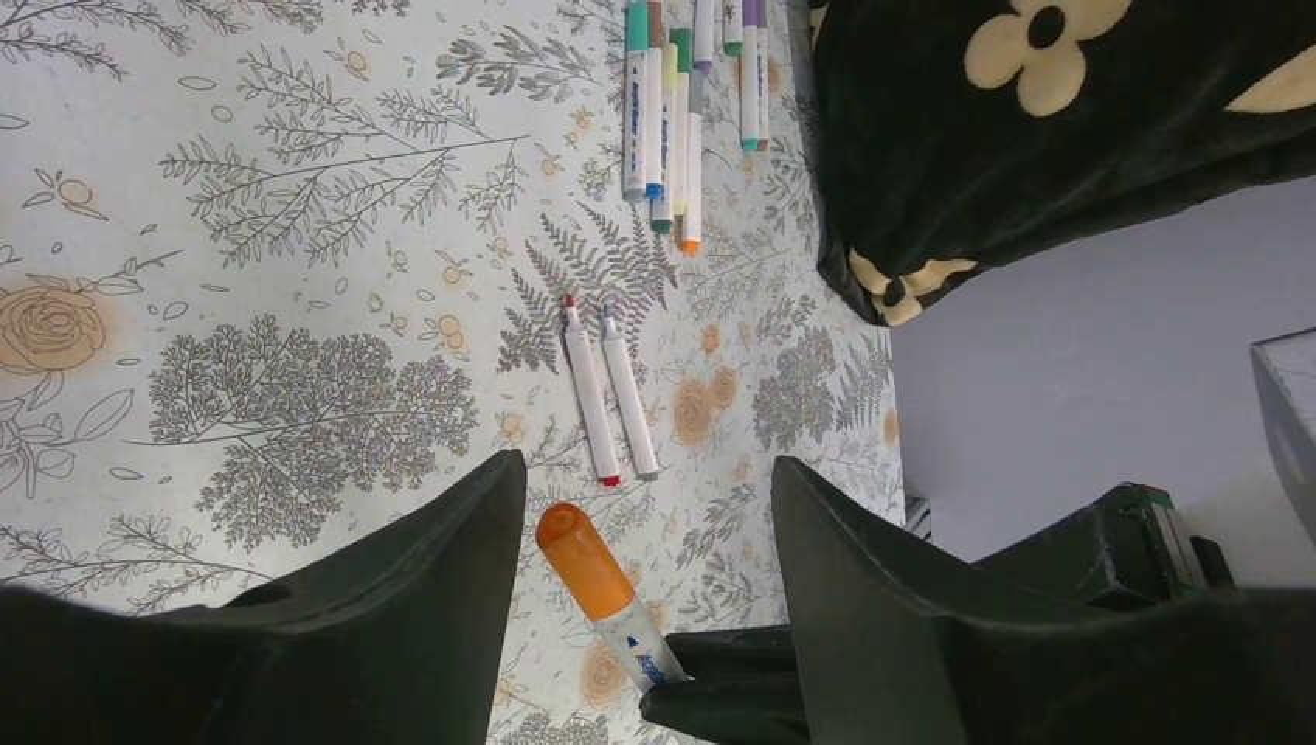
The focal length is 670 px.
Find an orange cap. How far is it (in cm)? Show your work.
Position in the image: (573, 547)
Edge pixels: (560, 575), (605, 545)
Size in the image = √((605 − 560)² + (575 − 545)²) = 54 px
Physical size ≈ 1.2 cm
Distance from the camera = focal length × physical size ÷ size in the image = 670 × 1.2 ÷ 54 = 14.9 cm
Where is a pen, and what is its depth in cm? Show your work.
Position in the image: (578, 340)
Edge pixels: (566, 298), (611, 484)
Size in the image = √((611 − 566)² + (484 − 298)²) = 191 px
Physical size ≈ 10.8 cm
Distance from the camera = focal length × physical size ÷ size in the image = 670 × 10.8 ÷ 191 = 37.9 cm
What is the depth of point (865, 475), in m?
0.689
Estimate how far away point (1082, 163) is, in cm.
49.1
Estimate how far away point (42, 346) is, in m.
0.203
